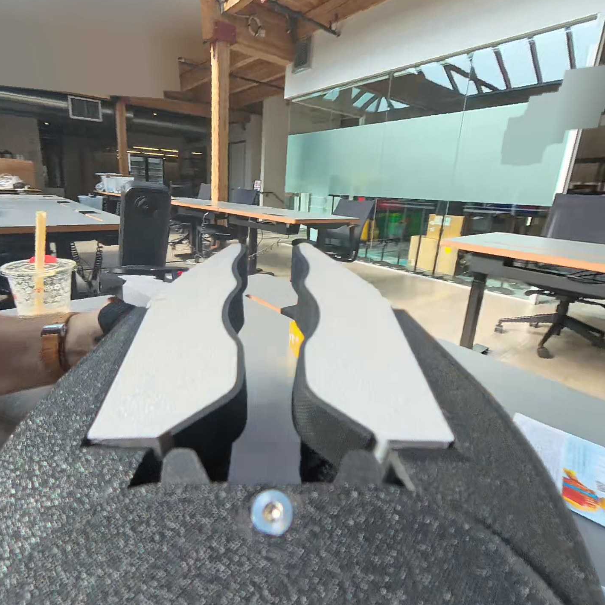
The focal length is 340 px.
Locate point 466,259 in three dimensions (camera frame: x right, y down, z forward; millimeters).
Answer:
(1965, -560, 4331)

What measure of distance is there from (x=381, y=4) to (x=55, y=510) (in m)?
5.398

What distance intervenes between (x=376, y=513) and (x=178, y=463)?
0.032 m

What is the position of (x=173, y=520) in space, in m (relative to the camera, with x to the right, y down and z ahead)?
(-0.018, 0.030, 0.050)

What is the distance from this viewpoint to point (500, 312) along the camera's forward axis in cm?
324.1

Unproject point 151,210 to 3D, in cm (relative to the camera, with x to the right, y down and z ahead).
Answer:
(-14.5, -9.0, 31.2)

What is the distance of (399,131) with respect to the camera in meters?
4.178

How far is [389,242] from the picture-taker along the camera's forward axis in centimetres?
475.0

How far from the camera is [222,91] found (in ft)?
14.581

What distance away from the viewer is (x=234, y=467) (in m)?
0.338

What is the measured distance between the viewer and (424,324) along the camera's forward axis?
279.8 centimetres

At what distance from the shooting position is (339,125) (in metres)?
4.797

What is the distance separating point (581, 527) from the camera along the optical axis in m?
0.323

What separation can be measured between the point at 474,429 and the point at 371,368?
21 millimetres

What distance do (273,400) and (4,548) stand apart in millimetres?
406

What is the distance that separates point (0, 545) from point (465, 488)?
7.1cm

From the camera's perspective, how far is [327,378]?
77mm

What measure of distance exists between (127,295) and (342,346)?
0.199 metres
